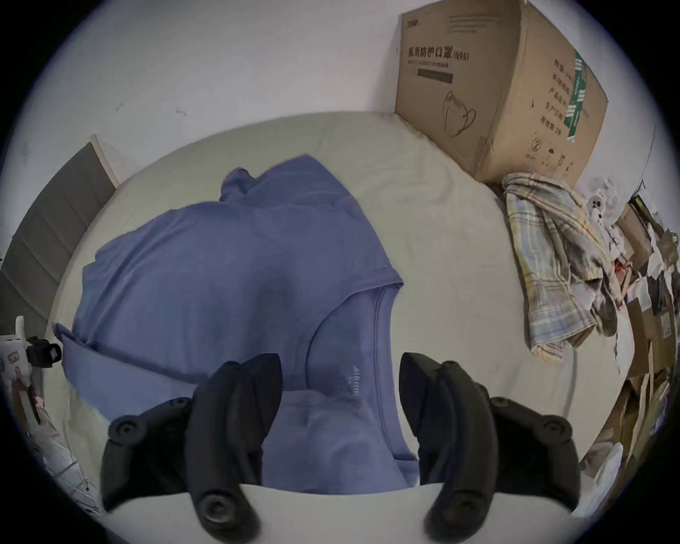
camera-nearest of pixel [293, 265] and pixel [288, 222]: pixel [293, 265]
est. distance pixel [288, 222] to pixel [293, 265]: 73 millimetres
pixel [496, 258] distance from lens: 231 millimetres
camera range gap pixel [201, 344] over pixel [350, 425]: 44 millimetres
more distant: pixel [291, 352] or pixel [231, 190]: pixel [231, 190]
